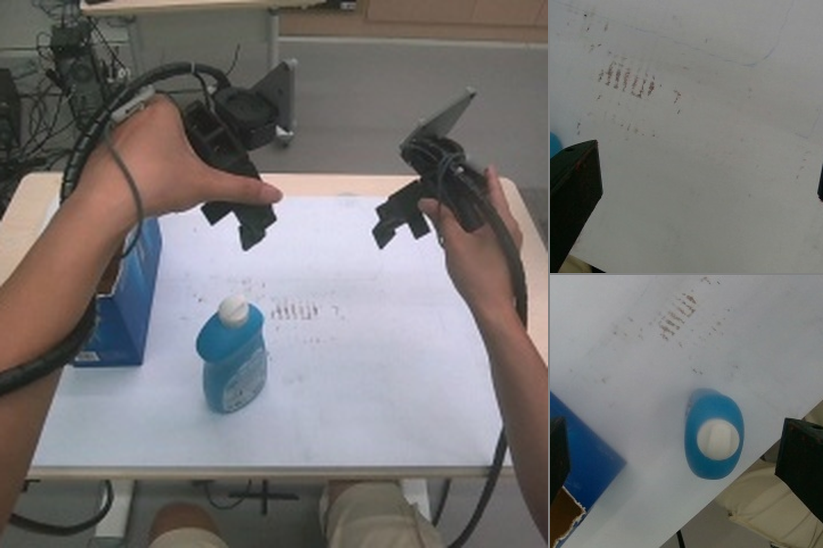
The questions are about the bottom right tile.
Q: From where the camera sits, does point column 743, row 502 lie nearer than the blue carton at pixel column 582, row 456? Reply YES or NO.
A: NO
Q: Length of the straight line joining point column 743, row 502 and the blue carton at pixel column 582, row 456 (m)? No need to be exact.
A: about 0.29m
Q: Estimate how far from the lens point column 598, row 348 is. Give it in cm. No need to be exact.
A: about 35cm
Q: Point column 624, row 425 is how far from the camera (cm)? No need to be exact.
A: about 36cm
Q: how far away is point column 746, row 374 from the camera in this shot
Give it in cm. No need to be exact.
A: about 35cm
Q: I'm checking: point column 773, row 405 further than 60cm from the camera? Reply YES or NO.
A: NO
